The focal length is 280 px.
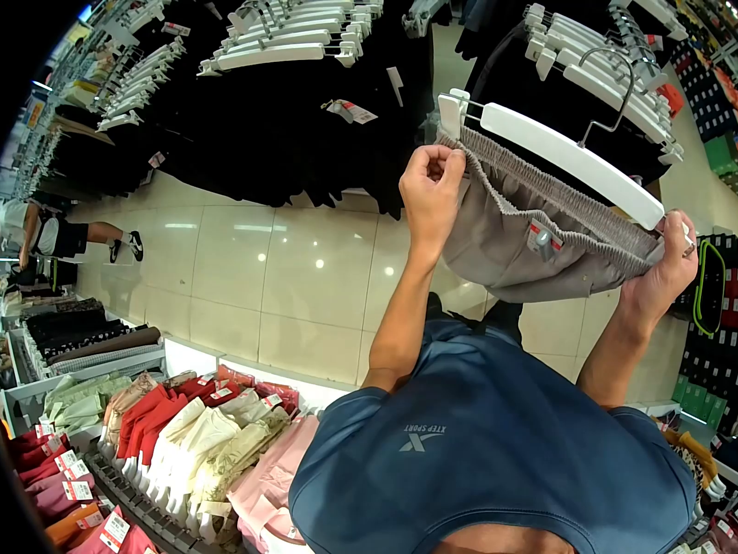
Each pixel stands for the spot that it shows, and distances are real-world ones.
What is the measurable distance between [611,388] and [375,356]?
344mm

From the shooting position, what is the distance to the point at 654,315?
0.542 feet

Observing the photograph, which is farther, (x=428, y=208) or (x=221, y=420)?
(x=221, y=420)

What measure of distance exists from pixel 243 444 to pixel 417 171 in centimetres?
81.0

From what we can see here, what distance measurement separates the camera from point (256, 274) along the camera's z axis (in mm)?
1660

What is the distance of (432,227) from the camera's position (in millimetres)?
306

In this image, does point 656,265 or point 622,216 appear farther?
point 622,216

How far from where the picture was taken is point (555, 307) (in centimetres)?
146.2

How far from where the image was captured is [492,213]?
13.98 inches

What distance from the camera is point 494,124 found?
9.08 inches

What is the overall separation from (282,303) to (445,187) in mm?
1460

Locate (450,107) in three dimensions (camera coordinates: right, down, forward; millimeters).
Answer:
(75, -173, 241)

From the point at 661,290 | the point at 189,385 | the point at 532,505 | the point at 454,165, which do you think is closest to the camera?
the point at 532,505

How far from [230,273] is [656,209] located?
6.420 ft

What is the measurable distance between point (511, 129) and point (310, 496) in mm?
380

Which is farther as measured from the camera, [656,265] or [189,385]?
[189,385]

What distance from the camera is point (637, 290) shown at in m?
0.182

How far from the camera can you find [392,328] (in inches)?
14.84

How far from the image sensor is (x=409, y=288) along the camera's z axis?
0.348 metres

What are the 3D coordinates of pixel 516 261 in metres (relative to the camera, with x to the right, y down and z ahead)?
(0.237, -0.028, 0.415)

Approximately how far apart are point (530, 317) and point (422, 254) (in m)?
1.504

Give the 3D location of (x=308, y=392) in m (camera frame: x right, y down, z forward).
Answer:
(-0.348, 0.617, 1.436)

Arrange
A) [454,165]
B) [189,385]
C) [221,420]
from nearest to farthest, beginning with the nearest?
1. [454,165]
2. [221,420]
3. [189,385]
